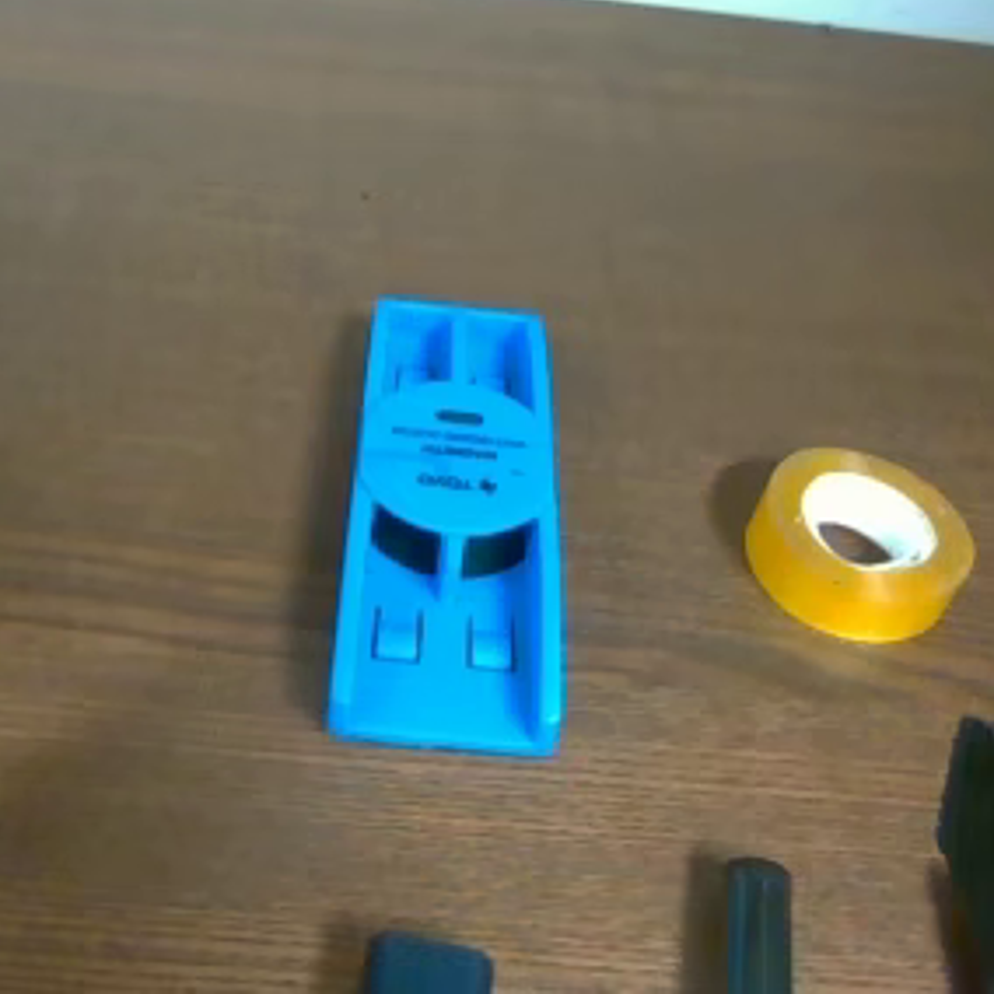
estimated width of the small yellow tape roll at (876, 603): 5.3 cm
the blue plastic case at (446, 624)_width: 5.2 cm
3D distance between the blue plastic case at (446, 624) and the small yellow tape roll at (876, 603): 11.2 cm
